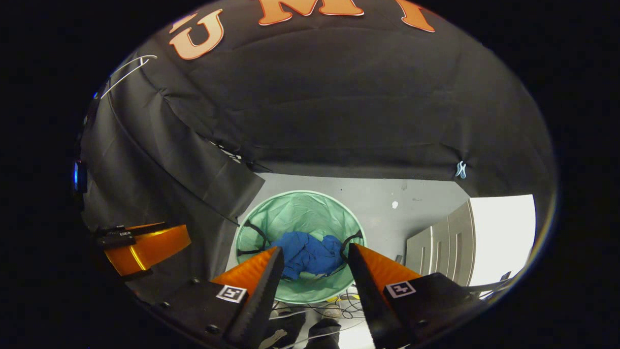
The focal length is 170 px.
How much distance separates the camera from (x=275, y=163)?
3.680ft

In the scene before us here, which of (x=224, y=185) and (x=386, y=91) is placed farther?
(x=224, y=185)

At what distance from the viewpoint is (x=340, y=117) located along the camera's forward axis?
28.15 inches

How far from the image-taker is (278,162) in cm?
110.6

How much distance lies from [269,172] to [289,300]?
3.801ft

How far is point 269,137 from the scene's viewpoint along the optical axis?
0.885m

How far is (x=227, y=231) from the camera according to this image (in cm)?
93.9

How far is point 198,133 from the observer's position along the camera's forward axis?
76.3cm

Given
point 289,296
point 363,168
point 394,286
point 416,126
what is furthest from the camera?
point 363,168

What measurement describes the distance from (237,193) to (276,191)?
0.968ft

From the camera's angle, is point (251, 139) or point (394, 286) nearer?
point (394, 286)

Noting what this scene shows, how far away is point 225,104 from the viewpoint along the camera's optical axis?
0.666 meters

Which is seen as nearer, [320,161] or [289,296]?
[289,296]

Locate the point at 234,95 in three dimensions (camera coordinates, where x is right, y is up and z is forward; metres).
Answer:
(-0.348, 0.419, 0.615)

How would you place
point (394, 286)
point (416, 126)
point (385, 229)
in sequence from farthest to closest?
point (385, 229) → point (416, 126) → point (394, 286)

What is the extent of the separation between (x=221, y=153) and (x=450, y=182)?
1611mm

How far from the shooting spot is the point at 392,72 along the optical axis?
455mm

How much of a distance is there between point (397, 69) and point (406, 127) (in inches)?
13.78

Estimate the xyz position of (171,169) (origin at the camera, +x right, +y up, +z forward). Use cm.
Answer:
(-75.4, 4.3, 65.6)

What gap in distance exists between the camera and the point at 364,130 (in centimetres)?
76.9

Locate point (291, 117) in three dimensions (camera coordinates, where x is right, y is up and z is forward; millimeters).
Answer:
(-91, 313, 744)

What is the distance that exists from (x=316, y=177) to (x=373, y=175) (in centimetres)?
43.4

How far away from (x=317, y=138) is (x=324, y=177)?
44.0cm
